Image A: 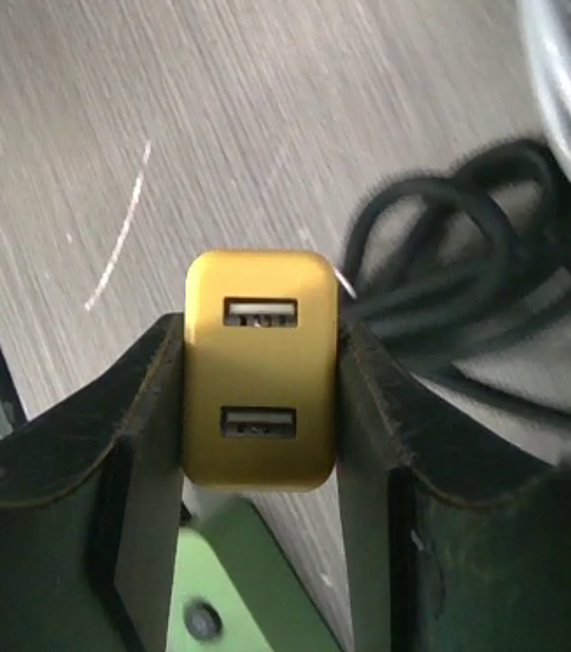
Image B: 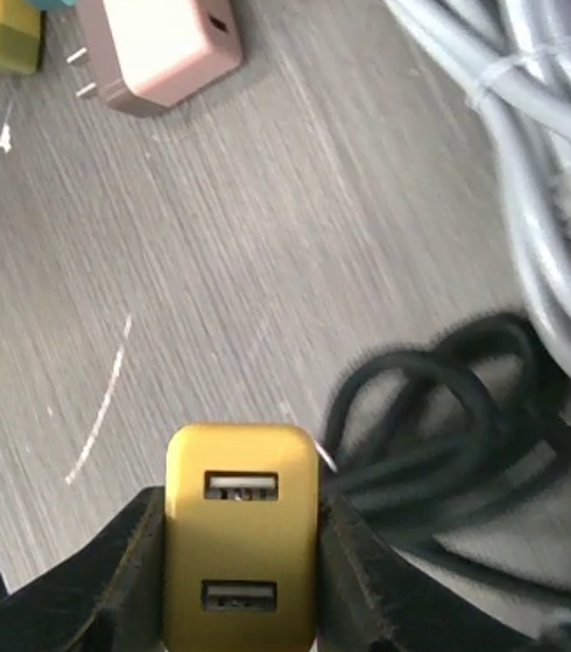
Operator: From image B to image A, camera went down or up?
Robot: down
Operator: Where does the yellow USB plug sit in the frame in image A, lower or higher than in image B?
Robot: higher
